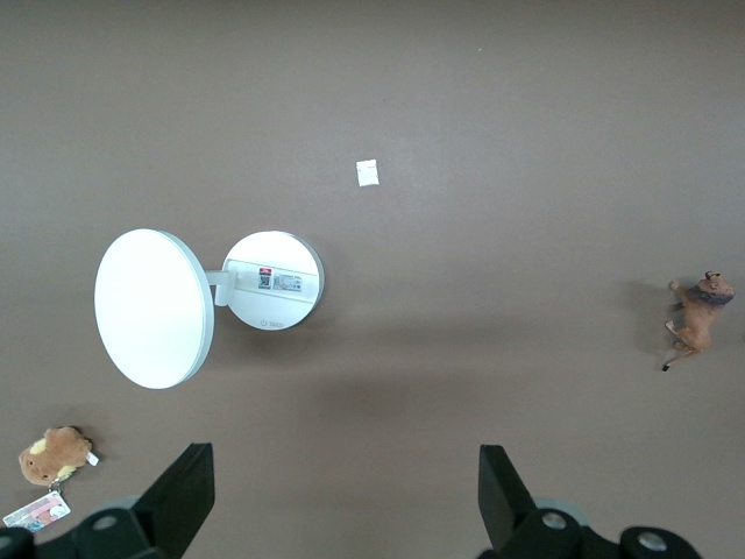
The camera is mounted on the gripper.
From the paper scrap, is the white round-based stand at [270, 281] down or up in the frame?
A: down B: up
Answer: A: down
Keeping the white round-based stand at [270, 281] still, would the gripper need to go left to be in line with it?
A: Yes B: No
Answer: A: Yes
